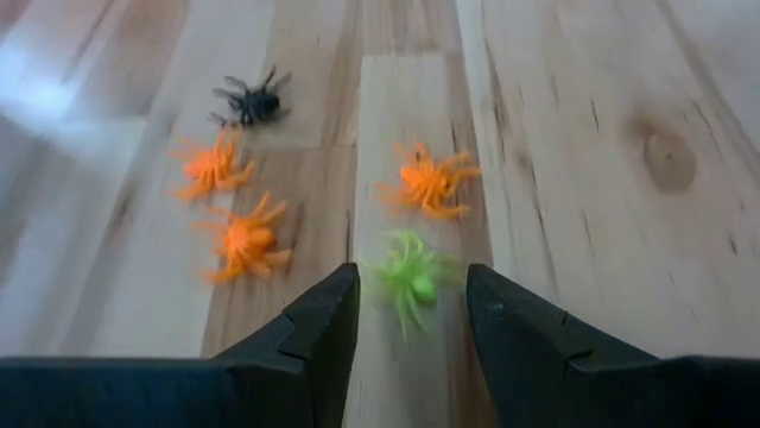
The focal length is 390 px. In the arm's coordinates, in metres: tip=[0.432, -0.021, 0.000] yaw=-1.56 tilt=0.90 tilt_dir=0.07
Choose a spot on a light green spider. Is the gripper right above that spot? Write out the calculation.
Light green spider: pixel (409, 276)
Where the gripper would land: (418, 292)
Gap right in the picture ≈ -0.003 m
Gap up in the picture ≈ 0.006 m
Picture right, in the arm's axes = (cos(yaw), sin(yaw)) = (cos(-1.56), sin(-1.56)) = (0.011, -1.000)
Picture up, in the arm's axes = (-sin(yaw), cos(yaw)) = (1.000, 0.011)
Move = gap right · picture right + gap up · picture up = -0.003 · (0.011, -1.000) + 0.006 · (1.000, 0.011) = (0.006, 0.003) m
Goal = tip + move = (0.432, -0.021) + (0.006, 0.003) = (0.438, -0.018) m
Distance to move = √(0.006² + 0.003²) = 0.007 m
Lined up (within 0.02 m)? 0.007 < 0.02, so yes
